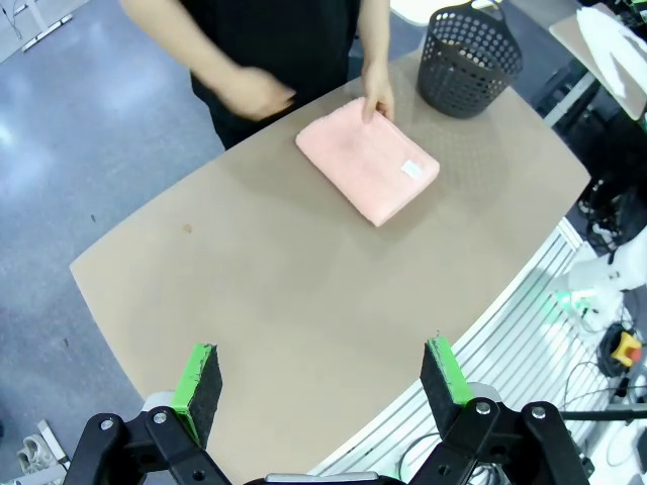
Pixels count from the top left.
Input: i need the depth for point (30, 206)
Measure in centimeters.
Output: I'd say 155.3 centimeters.
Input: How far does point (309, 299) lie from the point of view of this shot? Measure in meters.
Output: 0.664 meters.
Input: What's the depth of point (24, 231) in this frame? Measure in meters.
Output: Around 1.507 meters.
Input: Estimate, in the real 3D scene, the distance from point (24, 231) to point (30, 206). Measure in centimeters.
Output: Looks like 14.8 centimeters.
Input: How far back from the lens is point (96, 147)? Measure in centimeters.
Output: Approximately 170.1 centimeters.
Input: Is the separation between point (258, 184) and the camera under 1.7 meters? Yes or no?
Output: yes
